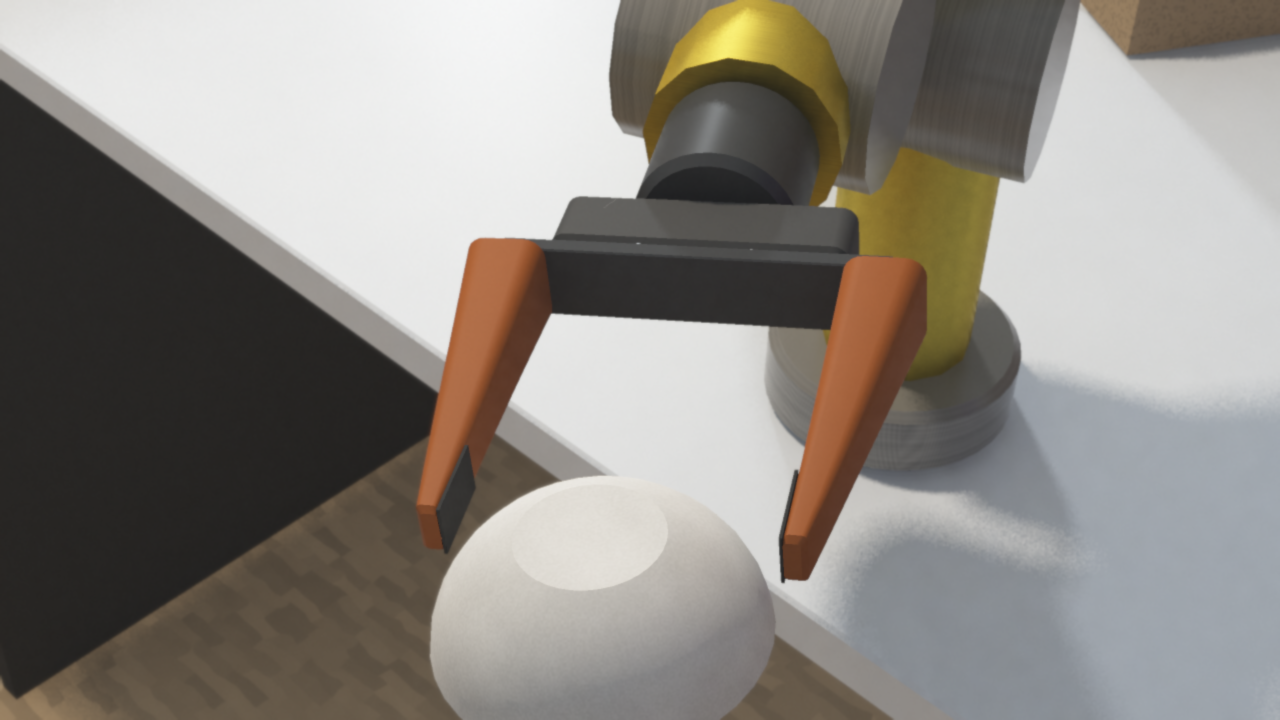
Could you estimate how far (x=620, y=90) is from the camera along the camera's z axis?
2.212ft

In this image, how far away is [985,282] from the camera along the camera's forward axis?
3.121ft

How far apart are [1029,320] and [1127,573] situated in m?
0.16

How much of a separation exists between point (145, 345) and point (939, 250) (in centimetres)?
93.9

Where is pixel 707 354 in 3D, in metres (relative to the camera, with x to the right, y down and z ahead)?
(0.031, -0.003, 0.905)

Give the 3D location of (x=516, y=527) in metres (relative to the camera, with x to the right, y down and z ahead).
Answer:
(-0.030, 0.041, 0.473)

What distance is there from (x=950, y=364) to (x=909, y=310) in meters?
0.31

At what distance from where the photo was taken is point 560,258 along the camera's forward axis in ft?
1.89

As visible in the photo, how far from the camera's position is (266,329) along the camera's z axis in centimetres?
167.6

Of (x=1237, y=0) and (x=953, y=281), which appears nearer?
(x=953, y=281)

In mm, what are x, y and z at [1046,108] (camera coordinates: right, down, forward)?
(159, -98, 765)

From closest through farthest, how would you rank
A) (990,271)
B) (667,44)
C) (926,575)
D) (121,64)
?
(667,44) → (926,575) → (990,271) → (121,64)

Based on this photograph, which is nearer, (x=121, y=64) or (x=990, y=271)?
(x=990, y=271)

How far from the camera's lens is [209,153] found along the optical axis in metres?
1.01

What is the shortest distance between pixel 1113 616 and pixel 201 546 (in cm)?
112.7

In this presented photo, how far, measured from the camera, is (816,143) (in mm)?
623

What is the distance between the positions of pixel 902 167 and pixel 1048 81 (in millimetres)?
66

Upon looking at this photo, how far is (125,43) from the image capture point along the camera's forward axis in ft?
3.57

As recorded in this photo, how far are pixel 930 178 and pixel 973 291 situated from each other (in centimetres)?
7.4

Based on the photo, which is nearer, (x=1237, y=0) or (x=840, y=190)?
(x=840, y=190)

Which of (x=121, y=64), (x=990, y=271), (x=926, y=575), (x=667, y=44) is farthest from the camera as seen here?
(x=121, y=64)

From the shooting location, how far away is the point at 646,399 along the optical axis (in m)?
0.88

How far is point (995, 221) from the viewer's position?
3.244ft
